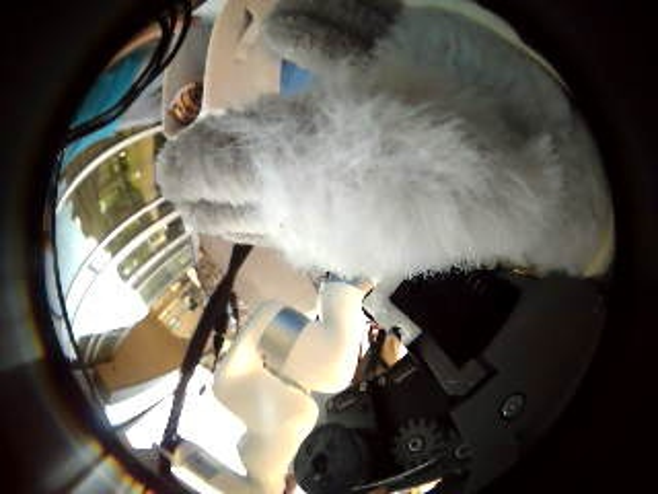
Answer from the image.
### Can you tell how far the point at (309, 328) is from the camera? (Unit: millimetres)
215 mm

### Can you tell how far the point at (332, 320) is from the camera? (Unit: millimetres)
230 mm

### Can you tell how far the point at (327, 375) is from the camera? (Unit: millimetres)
171 mm

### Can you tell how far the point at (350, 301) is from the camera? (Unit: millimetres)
248 mm

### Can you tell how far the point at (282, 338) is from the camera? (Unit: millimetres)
196 mm

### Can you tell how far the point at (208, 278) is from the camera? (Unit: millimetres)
4399 mm

